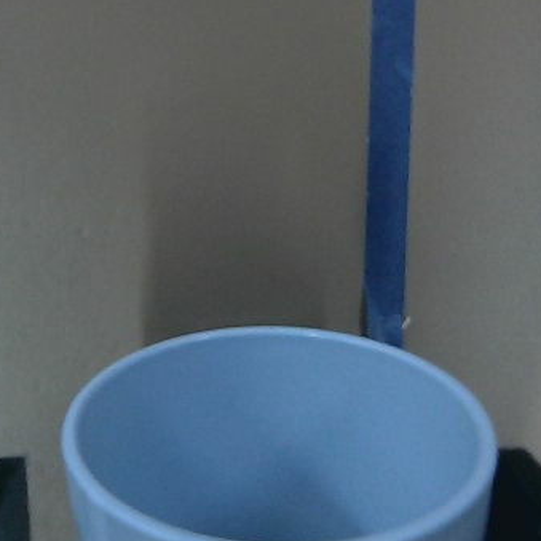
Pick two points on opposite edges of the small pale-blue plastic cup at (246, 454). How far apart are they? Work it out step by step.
Real span ~ 8.4 cm
Endpoints: (64, 454), (495, 454)
Span in the image = 495 - 64 = 431 px
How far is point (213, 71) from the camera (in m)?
0.168
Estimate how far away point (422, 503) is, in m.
0.159
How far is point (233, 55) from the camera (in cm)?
16.7
